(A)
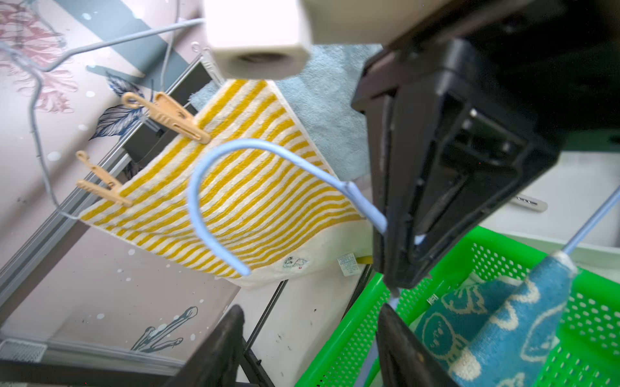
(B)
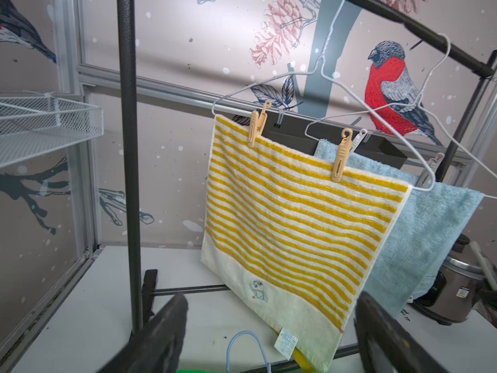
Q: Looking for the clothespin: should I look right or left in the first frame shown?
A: Left.
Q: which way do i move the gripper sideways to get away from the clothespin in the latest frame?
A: Left.
